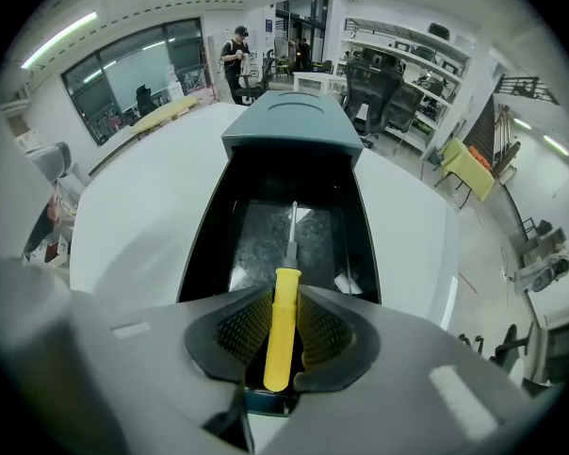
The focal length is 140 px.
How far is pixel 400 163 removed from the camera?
1.553 meters

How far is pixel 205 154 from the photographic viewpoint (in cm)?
23.1

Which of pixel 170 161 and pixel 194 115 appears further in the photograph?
pixel 194 115

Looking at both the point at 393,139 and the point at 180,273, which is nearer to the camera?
the point at 180,273

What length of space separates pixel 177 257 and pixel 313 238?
0.499 ft

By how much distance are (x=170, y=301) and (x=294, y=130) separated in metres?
0.218

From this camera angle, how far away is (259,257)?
0.139 metres

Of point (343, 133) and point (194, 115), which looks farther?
point (194, 115)

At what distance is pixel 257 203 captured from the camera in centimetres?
16.8

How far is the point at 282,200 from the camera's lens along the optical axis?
6.64 inches

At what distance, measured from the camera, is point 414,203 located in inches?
7.09

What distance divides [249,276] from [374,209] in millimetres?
175

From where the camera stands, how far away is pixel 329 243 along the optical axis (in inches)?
5.69

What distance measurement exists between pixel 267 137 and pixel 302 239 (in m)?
0.110

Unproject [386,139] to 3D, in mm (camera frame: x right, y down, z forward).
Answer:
(1751, -1479, 1848)

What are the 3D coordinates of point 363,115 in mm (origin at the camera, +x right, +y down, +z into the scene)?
(778, -1099, 1052)

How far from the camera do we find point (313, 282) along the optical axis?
129 mm
